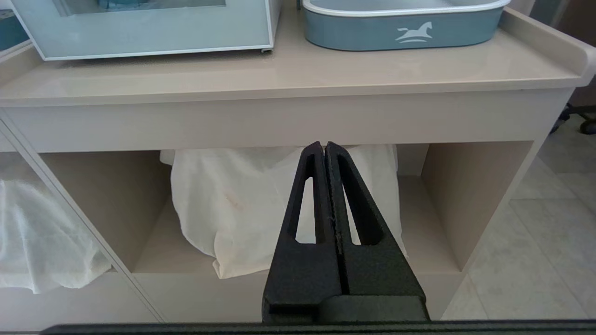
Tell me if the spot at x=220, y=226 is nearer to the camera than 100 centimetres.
yes
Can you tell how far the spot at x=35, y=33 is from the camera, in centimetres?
Around 46.2 centimetres.
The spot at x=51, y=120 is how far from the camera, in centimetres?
Maybe 45.4 centimetres.
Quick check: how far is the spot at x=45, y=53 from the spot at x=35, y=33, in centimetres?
~3.0 centimetres
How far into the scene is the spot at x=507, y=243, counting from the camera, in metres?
I'd say 1.191 metres.
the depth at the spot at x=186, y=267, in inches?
Roughly 29.9 inches from the viewpoint.
